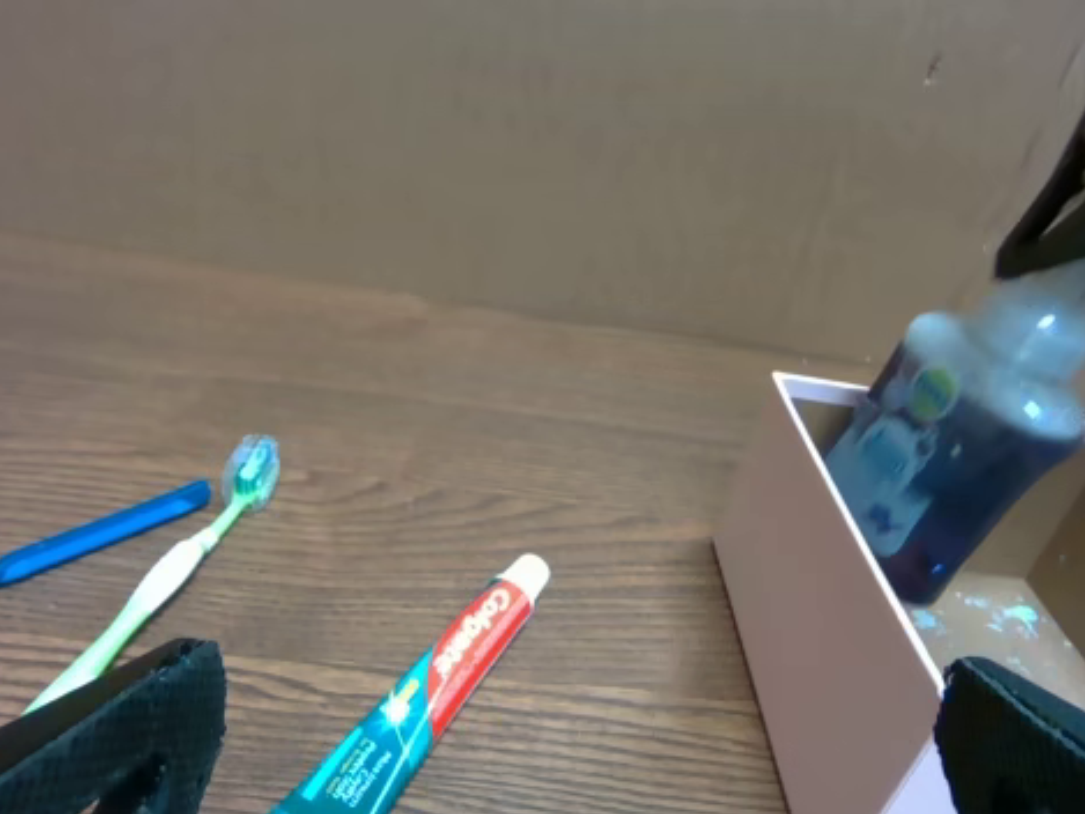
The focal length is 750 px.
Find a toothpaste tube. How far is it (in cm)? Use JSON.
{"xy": [357, 785], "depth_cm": 24.0}
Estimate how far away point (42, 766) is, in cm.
6.5
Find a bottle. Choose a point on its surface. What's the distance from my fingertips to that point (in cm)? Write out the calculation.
Where the fingertips would meet: pixel (571, 685), depth ≈ 9.5 cm
Bottle: pixel (970, 415), depth ≈ 27.0 cm
Forward = object depth - fingertip depth = 27.0 - 9.5 = 17.5 cm
Right of the fingertips ≈ 14.2 cm
Down from the fingertips ≈ -3.5 cm
Distance = sqrt(forward^2 + right^2 + down^2) = sqrt(17.5^2 + 14.2^2 + (-3.5)^2) = 22.8 cm
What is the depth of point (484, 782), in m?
0.259
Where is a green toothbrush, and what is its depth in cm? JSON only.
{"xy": [248, 482], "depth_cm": 34.7}
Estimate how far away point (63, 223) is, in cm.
55.6
